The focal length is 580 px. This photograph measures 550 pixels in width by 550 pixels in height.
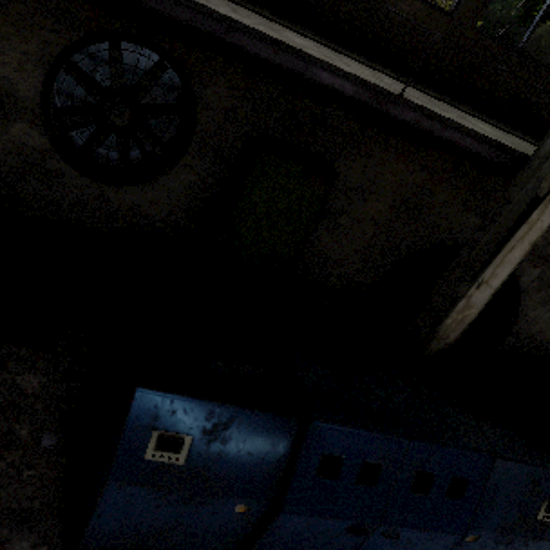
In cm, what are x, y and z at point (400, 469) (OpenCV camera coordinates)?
(112, 180, 528)

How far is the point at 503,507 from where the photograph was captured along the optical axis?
599 centimetres

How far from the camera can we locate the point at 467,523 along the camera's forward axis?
5.71m

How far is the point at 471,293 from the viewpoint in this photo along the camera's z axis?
7686mm

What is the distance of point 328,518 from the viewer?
5.06 m

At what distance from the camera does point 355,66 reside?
7.07 m

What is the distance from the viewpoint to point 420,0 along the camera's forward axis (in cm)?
862

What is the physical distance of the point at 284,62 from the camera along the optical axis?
6.14 meters

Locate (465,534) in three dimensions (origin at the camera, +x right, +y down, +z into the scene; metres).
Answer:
(1.86, 2.59, 5.73)

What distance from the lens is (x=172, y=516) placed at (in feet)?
15.5

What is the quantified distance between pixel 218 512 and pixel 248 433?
0.80m

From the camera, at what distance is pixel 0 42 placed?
7.50 metres

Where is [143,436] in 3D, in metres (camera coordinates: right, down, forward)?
(-1.04, 1.28, 4.36)
